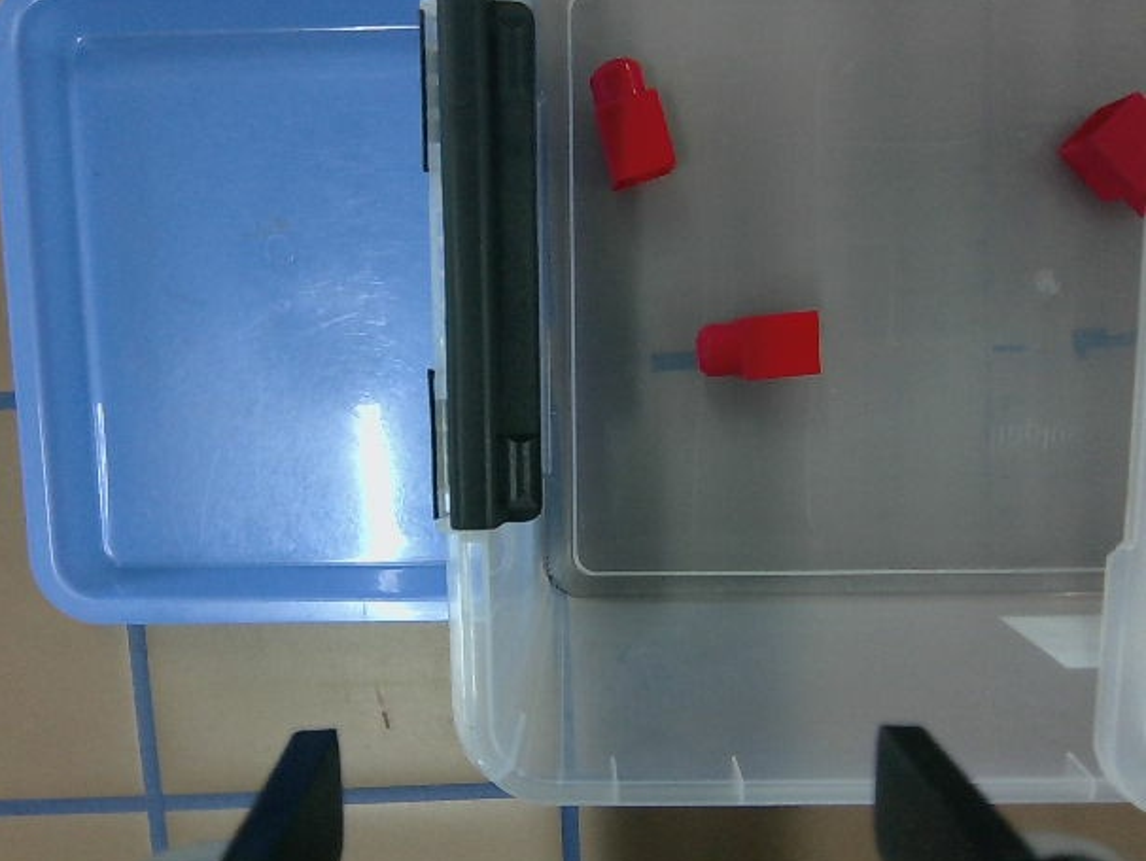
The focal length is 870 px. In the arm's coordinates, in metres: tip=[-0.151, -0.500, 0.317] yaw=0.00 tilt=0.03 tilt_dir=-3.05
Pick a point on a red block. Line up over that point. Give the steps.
Red block: at (764, 347)
Going straight down, the gripper lands at: (585, 464)
Gap right in the picture ≈ 0.087 m
Gap up in the picture ≈ 0.064 m
Picture right, in the arm's axes = (cos(yaw), sin(yaw)) = (cos(0.00), sin(0.00)) = (1.000, 0.000)
Picture up, in the arm's axes = (-sin(yaw), cos(yaw)) = (0.000, 1.000)
Move = gap right × picture right + gap up × picture up = 0.087 × (1.000, 0.000) + 0.064 × (0.000, 1.000) = (0.087, 0.064) m
Goal = tip + move = (-0.151, -0.500) + (0.087, 0.064) = (-0.064, -0.436) m
Distance to move = √(0.087² + 0.064²) = 0.108 m
Lined up before moving (within 0.02 m)? 0.108 ≥ 0.02, so no
